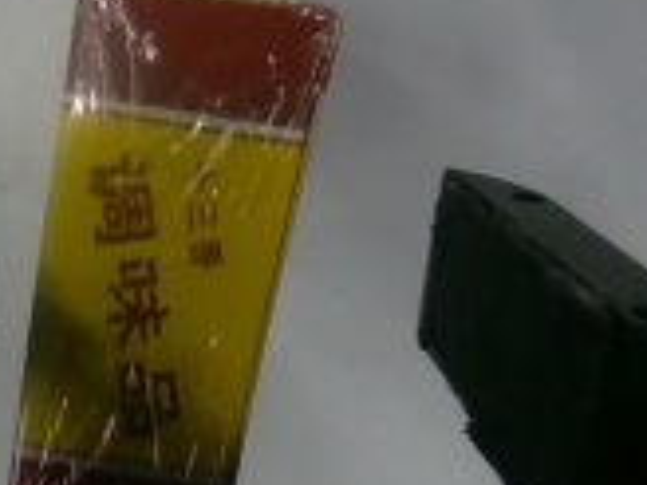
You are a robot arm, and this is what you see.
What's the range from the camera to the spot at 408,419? 23.7 centimeters.
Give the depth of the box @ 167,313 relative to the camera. 8.4 centimeters.
